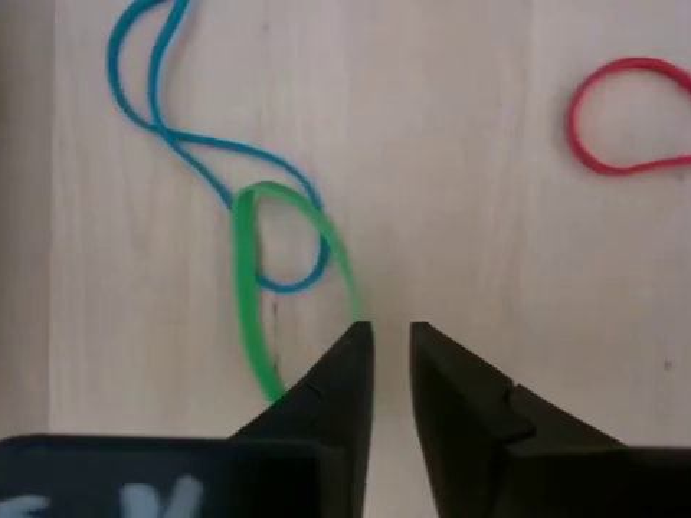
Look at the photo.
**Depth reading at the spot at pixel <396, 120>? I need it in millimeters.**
It's about 127 millimetres away.

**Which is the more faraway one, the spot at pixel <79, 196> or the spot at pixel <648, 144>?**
The spot at pixel <79, 196> sits farther back.

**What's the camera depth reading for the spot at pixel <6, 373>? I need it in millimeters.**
Estimated at 144 millimetres.

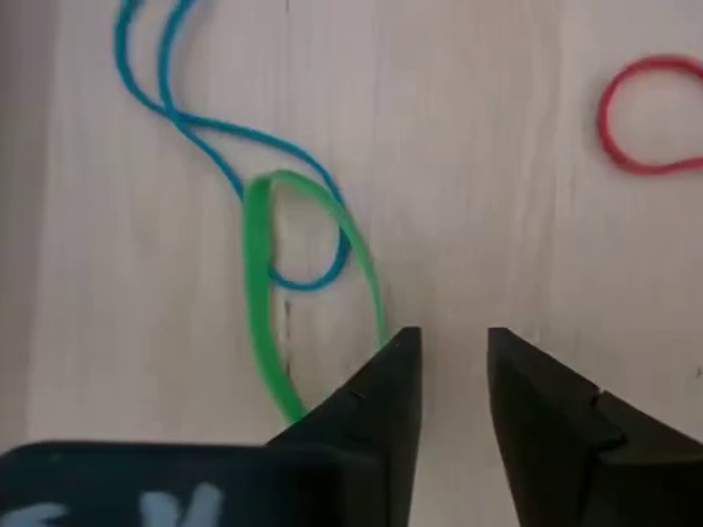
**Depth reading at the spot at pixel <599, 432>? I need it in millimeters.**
It's about 58 millimetres away.

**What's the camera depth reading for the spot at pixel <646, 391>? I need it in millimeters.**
Estimated at 107 millimetres.

